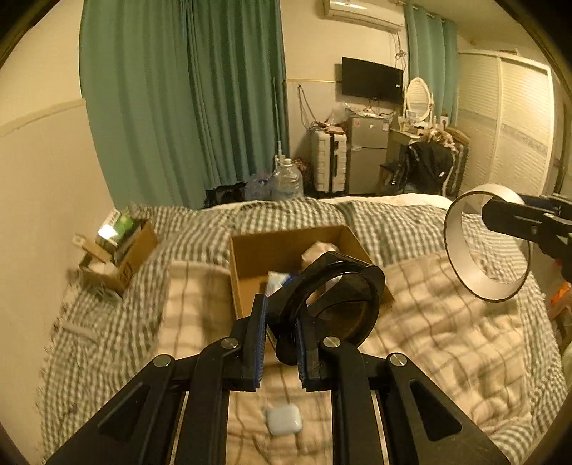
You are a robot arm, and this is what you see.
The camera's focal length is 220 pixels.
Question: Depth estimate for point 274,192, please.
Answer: 184.1 cm

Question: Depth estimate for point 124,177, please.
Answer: 81.1 cm

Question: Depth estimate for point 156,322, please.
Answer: 34.3 cm

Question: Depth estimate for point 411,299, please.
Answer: 35.2 cm

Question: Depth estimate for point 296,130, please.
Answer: 206.5 cm

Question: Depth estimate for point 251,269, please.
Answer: 40.5 cm

